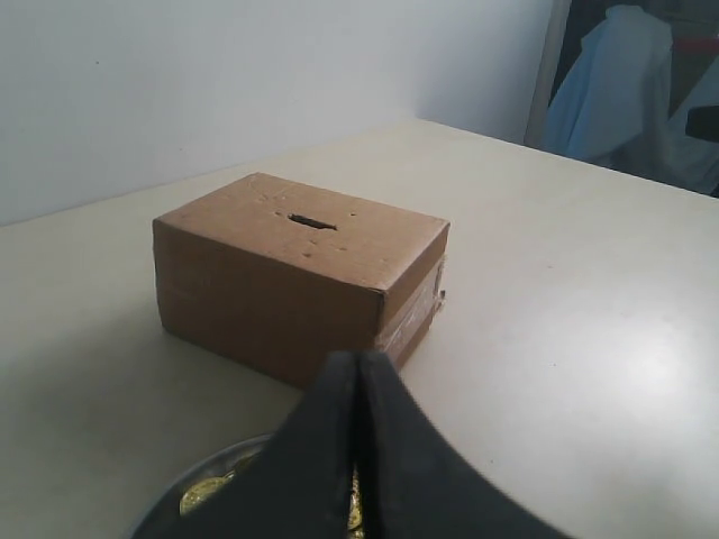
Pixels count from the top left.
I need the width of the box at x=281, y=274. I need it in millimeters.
Approx. 162 millimeters

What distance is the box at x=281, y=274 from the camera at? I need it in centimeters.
Approx. 37.4 centimeters

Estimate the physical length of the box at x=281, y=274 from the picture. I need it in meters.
Approx. 0.229 meters

